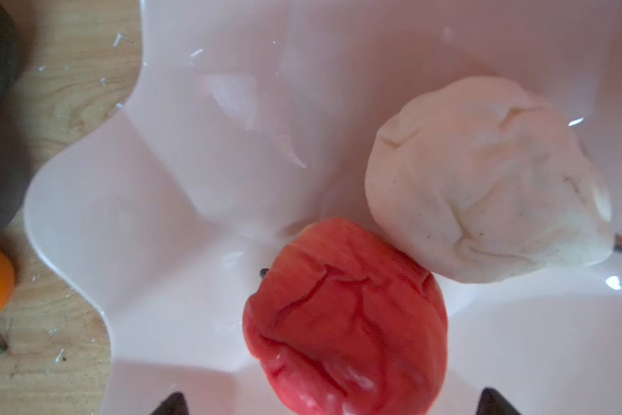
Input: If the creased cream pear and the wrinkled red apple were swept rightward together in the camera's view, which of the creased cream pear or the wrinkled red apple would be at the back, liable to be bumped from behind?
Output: The wrinkled red apple.
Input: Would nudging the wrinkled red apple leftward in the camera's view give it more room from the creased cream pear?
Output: Yes.
